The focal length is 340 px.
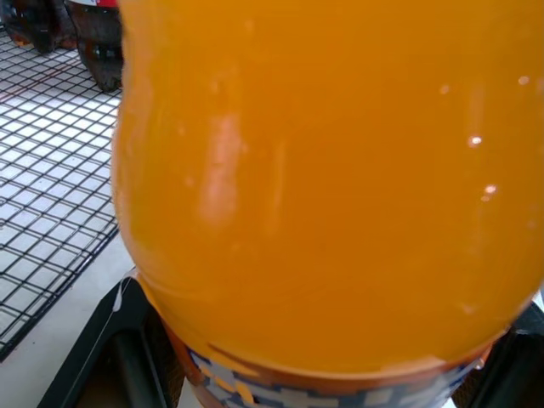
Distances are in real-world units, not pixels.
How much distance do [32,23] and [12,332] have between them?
288mm

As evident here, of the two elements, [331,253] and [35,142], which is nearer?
[331,253]

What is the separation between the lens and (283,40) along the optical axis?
5.5 centimetres

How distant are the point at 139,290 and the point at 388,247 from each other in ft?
0.165

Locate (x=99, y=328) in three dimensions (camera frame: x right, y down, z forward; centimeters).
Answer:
(-3.3, 2.4, 6.3)

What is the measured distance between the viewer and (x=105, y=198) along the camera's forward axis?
19.8cm

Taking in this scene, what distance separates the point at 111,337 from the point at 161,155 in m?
0.035

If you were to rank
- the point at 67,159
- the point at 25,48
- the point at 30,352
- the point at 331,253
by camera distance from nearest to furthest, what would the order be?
the point at 331,253 → the point at 30,352 → the point at 67,159 → the point at 25,48

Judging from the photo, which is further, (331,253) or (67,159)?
(67,159)

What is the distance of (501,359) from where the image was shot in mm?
63

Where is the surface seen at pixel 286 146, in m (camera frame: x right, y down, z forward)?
(0.002, -0.009, 0.054)

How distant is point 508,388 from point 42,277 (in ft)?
0.589

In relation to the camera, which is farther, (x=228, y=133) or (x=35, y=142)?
(x=35, y=142)

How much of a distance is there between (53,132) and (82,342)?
0.227 metres

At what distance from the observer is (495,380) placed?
6.4 cm

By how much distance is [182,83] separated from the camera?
6.1 centimetres

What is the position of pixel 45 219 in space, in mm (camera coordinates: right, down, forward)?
(-123, 8, 181)

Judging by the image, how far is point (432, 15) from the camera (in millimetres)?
50

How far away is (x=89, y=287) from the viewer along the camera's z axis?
155mm

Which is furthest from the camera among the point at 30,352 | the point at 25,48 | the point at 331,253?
the point at 25,48

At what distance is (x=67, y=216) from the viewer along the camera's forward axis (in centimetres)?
18.5

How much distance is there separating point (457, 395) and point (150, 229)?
7.3cm

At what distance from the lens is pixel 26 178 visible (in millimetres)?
202
